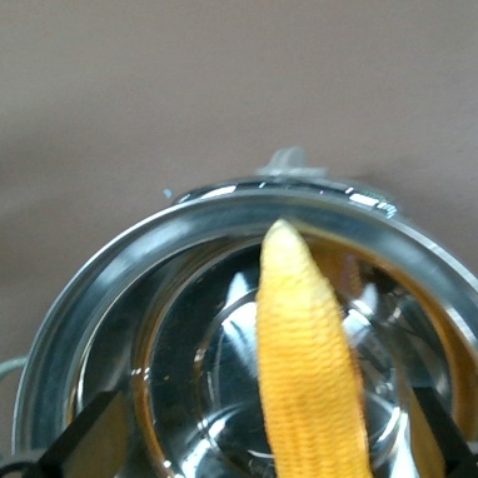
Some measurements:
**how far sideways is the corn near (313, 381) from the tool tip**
The arm's lateral step to align the jaws with the corn near (313, 381) is 16 millimetres right.

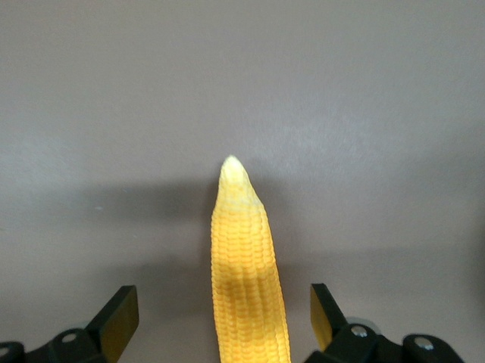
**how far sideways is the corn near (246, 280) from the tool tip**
The arm's lateral step to align the jaws with the corn near (246, 280) is 12 millimetres right.

